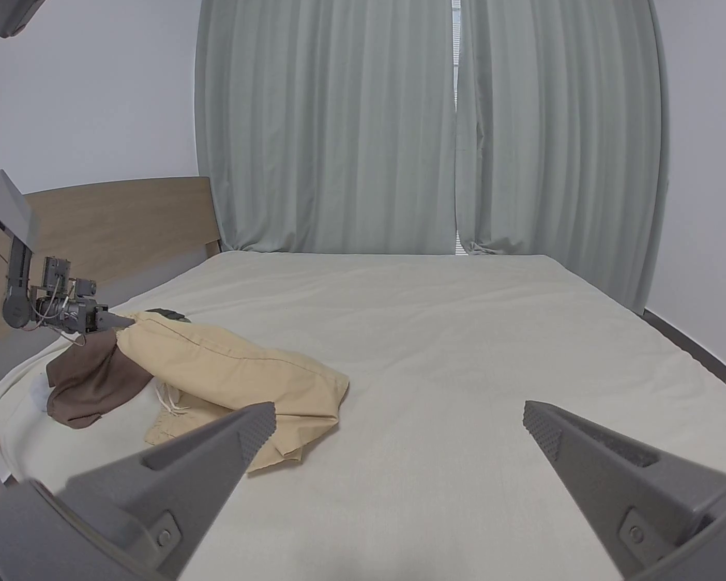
In the real scene, the point at <490, 57> and the point at <475, 61> are separated by 0.078 meters, point to point.
Seen from the camera, the point at <490, 57> lies at a depth of 0.935 meters.
In this image, the depth of the point at <615, 262> is roughly 1.168 meters.
The direct distance between the point at <396, 273> and the point at <630, 280> works out to 1.499 meters.
Between the point at <630, 280> and the point at <475, 61>, the object deeper in the scene is the point at <630, 280>.
The distance from the camera to the point at <170, 212> comes out to 1.211 meters.
From where the picture was taken, the point at <542, 184> is about 1.179 meters away.
